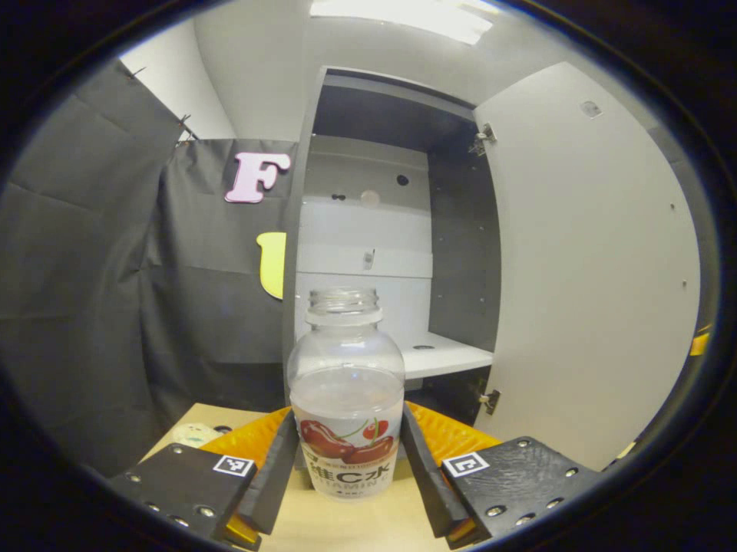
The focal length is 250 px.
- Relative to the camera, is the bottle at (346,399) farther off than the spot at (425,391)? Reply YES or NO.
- NO.
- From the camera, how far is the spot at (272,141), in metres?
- 1.089 m.
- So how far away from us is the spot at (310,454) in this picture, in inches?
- 4.1 in.
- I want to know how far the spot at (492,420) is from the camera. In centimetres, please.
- 34.8 cm.
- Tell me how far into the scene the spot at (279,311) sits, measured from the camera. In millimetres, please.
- 864 mm.
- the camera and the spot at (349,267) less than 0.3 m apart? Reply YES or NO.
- NO.
